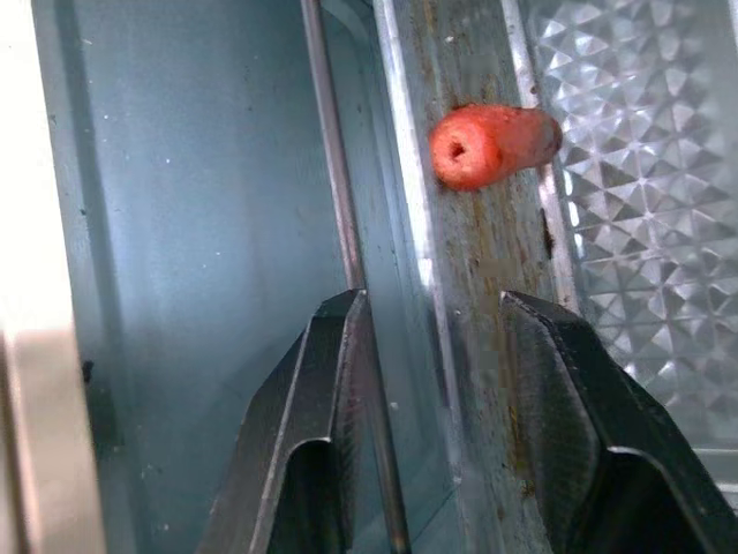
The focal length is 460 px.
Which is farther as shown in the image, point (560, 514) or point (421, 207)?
point (421, 207)

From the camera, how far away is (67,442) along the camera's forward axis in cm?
7.4

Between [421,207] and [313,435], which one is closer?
[313,435]

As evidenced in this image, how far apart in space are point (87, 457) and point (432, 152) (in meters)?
0.095

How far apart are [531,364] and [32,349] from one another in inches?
3.32

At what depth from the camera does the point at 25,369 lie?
7.2cm

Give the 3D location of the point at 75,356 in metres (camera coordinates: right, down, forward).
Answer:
(-0.049, 0.013, 0.077)

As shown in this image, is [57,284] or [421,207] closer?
[57,284]

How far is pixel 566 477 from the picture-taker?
0.221 feet

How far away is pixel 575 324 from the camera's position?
3.11 inches

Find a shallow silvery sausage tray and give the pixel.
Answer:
(484,232)

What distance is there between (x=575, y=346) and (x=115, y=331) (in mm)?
86

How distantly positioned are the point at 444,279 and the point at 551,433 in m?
0.043

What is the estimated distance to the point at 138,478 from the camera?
3.43 inches

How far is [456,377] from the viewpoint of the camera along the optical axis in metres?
0.102

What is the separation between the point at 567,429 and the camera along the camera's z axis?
6.8cm

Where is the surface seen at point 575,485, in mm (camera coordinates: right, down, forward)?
(31, 30, 65)

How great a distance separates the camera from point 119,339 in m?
0.091
